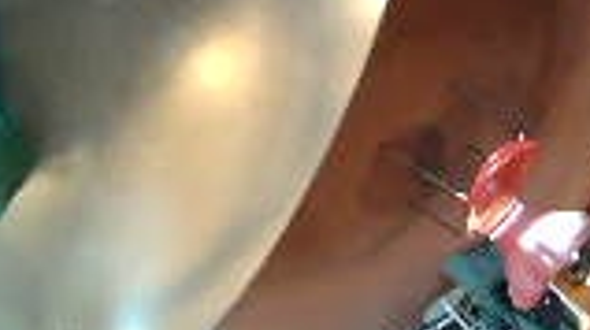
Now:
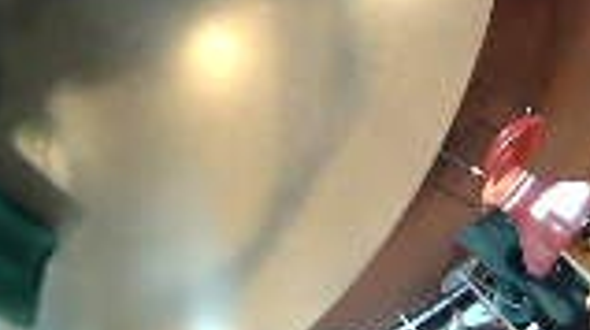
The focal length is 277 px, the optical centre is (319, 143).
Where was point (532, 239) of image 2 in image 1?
[519, 269]
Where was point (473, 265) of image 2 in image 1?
[458, 295]
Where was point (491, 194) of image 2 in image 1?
[478, 222]
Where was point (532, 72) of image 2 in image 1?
[526, 100]
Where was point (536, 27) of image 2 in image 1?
[531, 55]
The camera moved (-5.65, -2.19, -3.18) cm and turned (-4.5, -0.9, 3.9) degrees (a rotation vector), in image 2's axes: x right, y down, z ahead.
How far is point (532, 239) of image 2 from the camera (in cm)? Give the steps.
In image 1: (519, 269)
Lens distortion: too large to triangulate
Estimated depth ≈ 95.8 cm
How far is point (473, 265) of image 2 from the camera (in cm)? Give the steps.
In image 1: (458, 295)
Lens distortion: too large to triangulate
Estimated depth ≈ 262.4 cm
